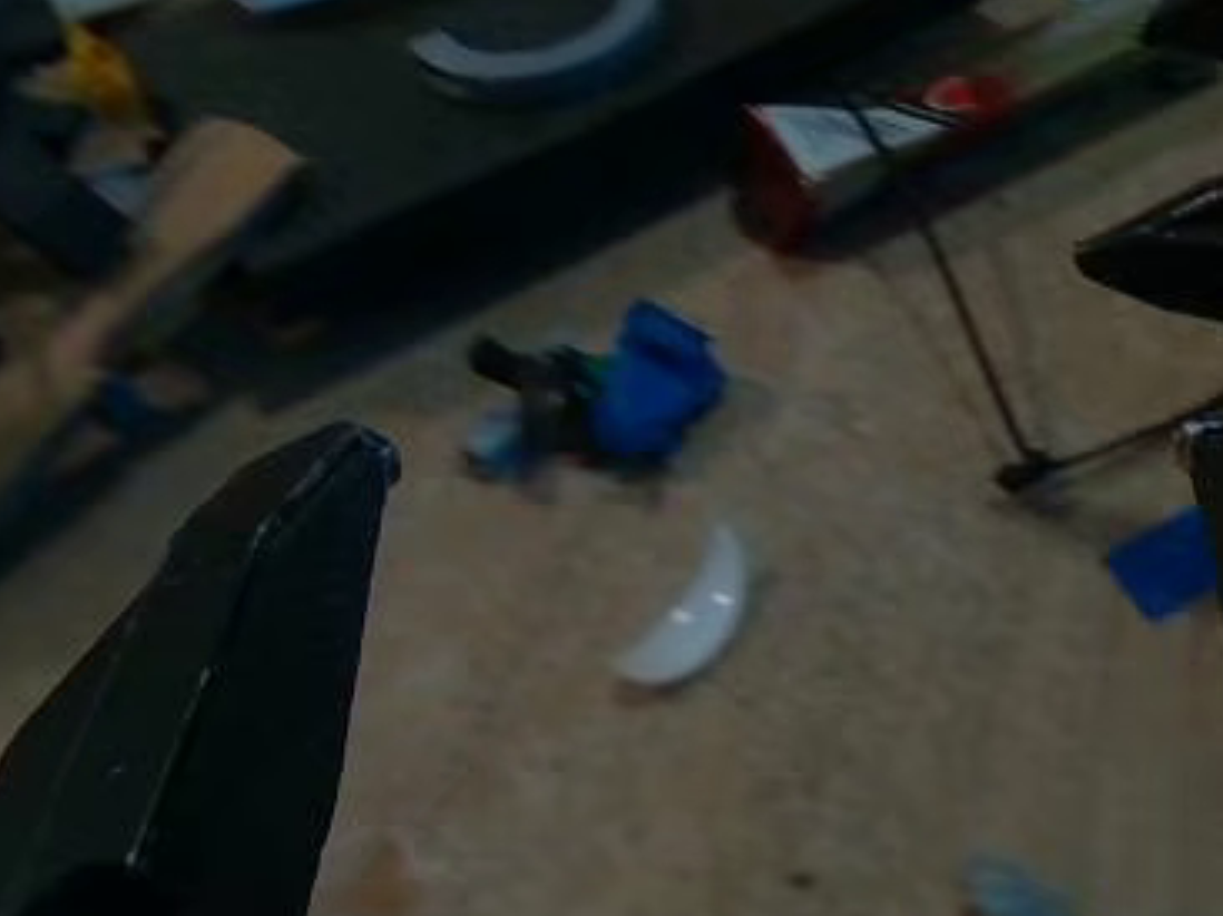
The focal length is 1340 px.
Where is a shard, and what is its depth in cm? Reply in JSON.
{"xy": [690, 606], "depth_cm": 25.9}
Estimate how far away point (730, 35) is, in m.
0.344
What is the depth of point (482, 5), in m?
0.370
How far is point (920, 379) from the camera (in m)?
0.298
